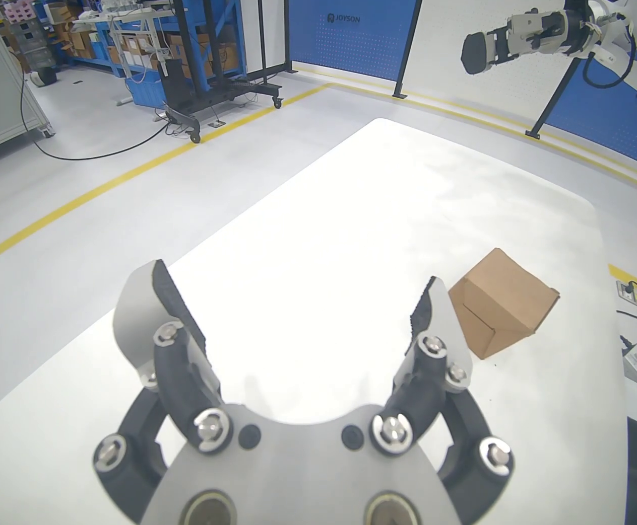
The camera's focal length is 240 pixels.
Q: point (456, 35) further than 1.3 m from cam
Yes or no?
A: Yes.
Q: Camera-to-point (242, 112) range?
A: About 2.22 m.
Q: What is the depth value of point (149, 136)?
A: The depth is 1.86 m.
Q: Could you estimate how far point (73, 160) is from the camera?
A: Roughly 1.60 m.
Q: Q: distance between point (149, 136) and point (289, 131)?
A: Approximately 1.15 m.
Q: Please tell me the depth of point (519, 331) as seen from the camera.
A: Roughly 0.24 m.
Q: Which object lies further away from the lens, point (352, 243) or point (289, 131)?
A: The more distant is point (289, 131).
